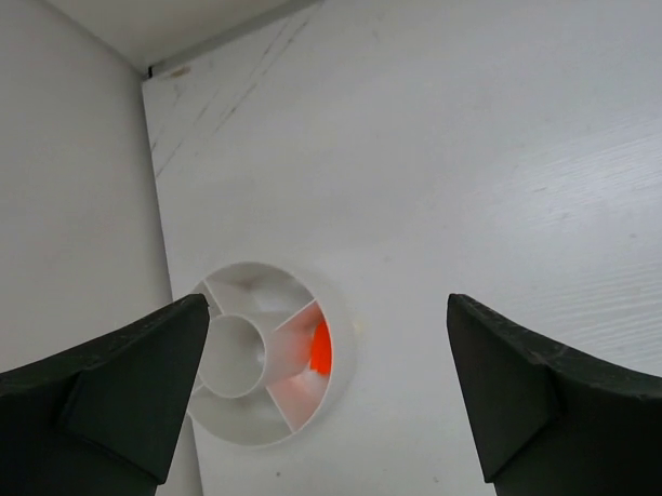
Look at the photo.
Prompt: Depth to point (567,203), please.
(A) 364 mm
(B) 226 mm
(C) 584 mm
Response: (A)

Prompt: farther from camera: point (530,104) or point (184,438)?
(A) point (184,438)
(B) point (530,104)
Response: (A)

Prompt: Estimate the distance that separates point (252,359) and point (135,289).
(A) 254 mm
(B) 151 mm
Response: (B)

Prompt: Depth-wise, point (557,222) or point (60,14): which comes first?
(A) point (557,222)
(B) point (60,14)
Response: (A)

Prompt: Depth of point (252,359) from the viewer?
(A) 406 mm
(B) 191 mm
Response: (A)

Prompt: distance from camera to point (135,289)?
(A) 66 mm
(B) 447 mm
(C) 125 mm
(D) 237 mm
Response: (B)

Prompt: What's the straight distance from point (60,14) over to point (567,203)?
(A) 1020 mm
(B) 531 mm
Response: (B)

Prompt: what's the real distance point (530,104) to point (557,222)
(A) 112 mm
(B) 58 mm
Response: (A)

